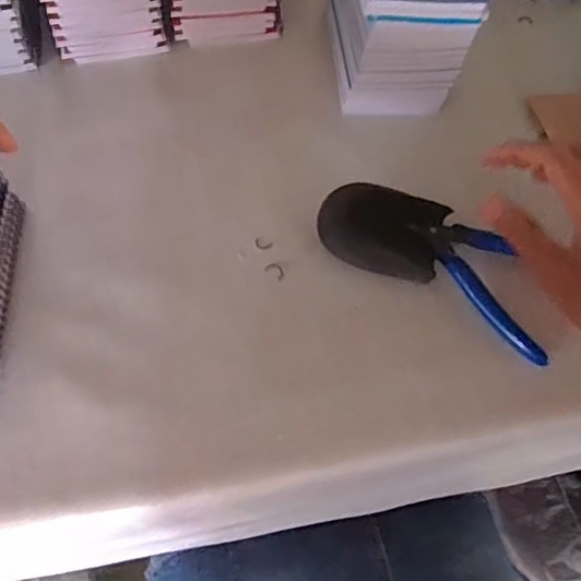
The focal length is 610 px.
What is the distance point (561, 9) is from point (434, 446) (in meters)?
0.417

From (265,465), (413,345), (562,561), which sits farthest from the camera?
(562,561)

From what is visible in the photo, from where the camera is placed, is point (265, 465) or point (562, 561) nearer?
point (265, 465)

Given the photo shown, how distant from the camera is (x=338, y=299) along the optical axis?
1.383 feet

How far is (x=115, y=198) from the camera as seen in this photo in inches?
17.61

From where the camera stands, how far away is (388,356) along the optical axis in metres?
0.417

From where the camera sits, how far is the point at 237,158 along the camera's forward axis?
47.6cm

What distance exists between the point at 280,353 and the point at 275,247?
7.7cm

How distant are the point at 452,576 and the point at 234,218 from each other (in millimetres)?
331

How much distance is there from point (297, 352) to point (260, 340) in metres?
0.025

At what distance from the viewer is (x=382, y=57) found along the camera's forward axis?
0.446m

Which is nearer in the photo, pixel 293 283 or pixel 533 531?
pixel 293 283

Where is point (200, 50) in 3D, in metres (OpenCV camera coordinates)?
(-0.080, -0.212, 0.518)

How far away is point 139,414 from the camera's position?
0.381 metres

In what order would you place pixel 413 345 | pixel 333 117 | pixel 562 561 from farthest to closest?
pixel 562 561 > pixel 333 117 > pixel 413 345

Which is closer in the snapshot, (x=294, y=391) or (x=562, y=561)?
(x=294, y=391)

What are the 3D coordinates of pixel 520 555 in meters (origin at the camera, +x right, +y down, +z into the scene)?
(0.295, 0.340, 0.878)

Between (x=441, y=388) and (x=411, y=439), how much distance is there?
0.126 ft

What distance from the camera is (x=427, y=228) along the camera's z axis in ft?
1.449

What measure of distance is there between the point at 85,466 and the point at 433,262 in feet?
0.852

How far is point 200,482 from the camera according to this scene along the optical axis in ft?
1.220

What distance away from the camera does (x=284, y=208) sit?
45.3 centimetres

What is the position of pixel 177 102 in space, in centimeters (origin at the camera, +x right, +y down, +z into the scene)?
(-9.6, -16.0, 49.9)
